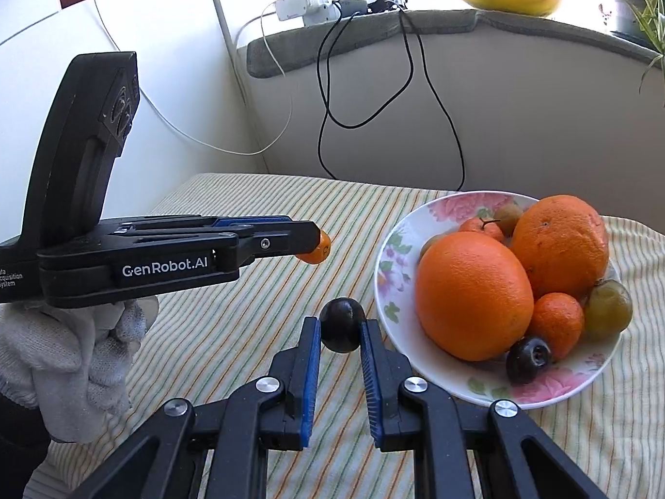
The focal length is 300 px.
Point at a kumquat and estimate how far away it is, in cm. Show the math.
Position in the image: (322, 250)
Endpoints: (306, 262), (329, 237)
Apparent size = √((329 - 306)² + (262 - 237)²) = 34 px
Actual size ≈ 2.0 cm
Distance from the camera = focal length · actual size / apparent size = 300 · 2.0 / 34 = 17.6 cm
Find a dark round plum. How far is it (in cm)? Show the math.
Position in the image: (342, 331)
Endpoints: (335, 352), (346, 297)
Apparent size = √((346 - 335)² + (352 - 297)²) = 56 px
Actual size ≈ 2.4 cm
Distance from the camera = focal length · actual size / apparent size = 300 · 2.4 / 56 = 12.9 cm
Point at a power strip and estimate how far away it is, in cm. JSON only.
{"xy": [296, 7], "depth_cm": 39.7}
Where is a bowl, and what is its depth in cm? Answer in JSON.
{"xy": [391, 256], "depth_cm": 19.9}
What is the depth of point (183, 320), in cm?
23.2
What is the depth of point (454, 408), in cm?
6.5
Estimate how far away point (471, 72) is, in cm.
33.6
